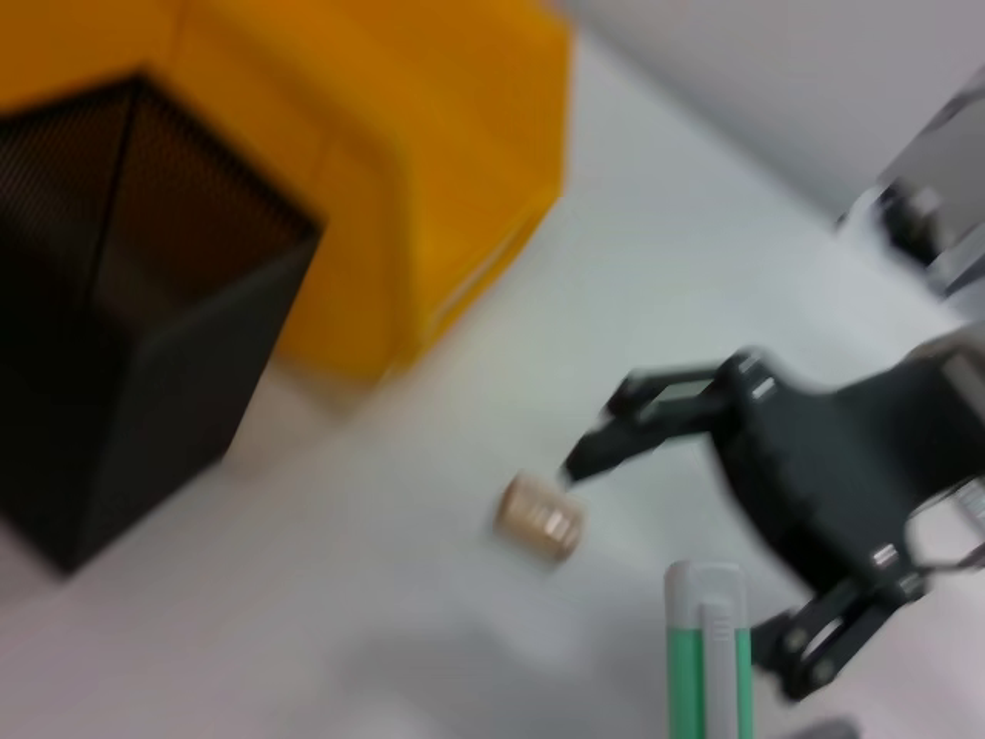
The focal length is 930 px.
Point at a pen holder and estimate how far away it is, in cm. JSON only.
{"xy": [140, 308], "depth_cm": 31.8}
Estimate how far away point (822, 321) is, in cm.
59.5
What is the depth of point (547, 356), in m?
0.454
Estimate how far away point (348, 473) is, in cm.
35.7
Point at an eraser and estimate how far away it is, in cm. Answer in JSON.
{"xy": [539, 516], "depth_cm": 37.0}
